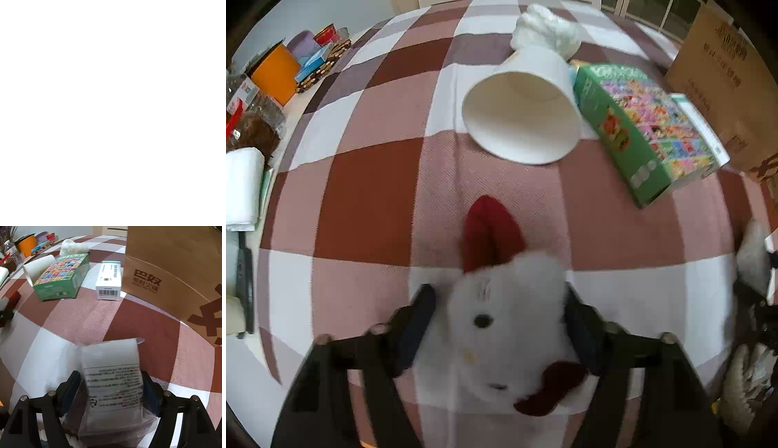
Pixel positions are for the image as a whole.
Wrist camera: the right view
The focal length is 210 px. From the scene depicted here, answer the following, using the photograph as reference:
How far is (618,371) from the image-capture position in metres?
0.05

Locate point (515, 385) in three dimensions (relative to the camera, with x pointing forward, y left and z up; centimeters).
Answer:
(8.8, -0.7, -8.1)

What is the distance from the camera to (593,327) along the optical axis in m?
0.07

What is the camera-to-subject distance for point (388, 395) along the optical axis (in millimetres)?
40

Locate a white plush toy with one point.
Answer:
(506, 331)

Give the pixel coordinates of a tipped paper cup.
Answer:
(522,114)

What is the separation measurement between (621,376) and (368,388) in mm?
77

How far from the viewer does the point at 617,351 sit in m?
0.06

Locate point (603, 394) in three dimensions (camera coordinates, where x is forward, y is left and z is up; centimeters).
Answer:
(4.1, -2.9, -4.6)

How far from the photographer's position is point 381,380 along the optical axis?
0.04m

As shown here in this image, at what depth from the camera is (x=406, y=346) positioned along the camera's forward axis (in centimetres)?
6.9

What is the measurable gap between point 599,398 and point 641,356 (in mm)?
27

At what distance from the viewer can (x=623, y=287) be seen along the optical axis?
12.2 cm

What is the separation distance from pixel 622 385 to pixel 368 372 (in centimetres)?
7.8

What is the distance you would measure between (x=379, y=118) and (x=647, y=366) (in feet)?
0.85

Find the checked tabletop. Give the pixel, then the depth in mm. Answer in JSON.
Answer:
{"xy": [371, 214], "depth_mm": 134}

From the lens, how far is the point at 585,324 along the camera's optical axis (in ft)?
0.25
